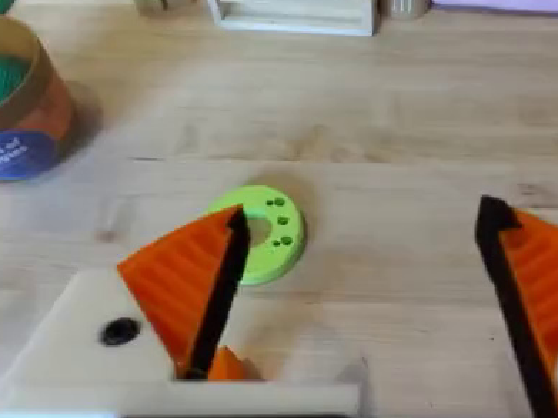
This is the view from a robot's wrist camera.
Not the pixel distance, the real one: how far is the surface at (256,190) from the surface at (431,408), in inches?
That's roughly 9.1 in.

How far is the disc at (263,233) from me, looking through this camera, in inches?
Depth: 18.0 in.

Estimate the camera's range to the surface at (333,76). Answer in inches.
The camera is 21.7 in from the surface at (333,76).

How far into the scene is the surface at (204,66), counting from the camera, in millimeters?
Close to 587 mm.

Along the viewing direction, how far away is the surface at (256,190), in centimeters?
Roughly 47.4 cm from the viewpoint.

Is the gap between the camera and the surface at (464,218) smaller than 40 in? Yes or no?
yes

